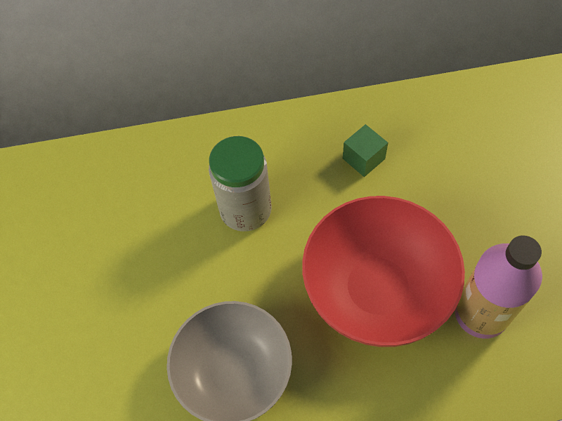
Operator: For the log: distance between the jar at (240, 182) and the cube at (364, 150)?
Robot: 192 mm
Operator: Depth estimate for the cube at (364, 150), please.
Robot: 854 mm
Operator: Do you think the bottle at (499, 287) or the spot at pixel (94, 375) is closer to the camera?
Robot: the bottle at (499, 287)
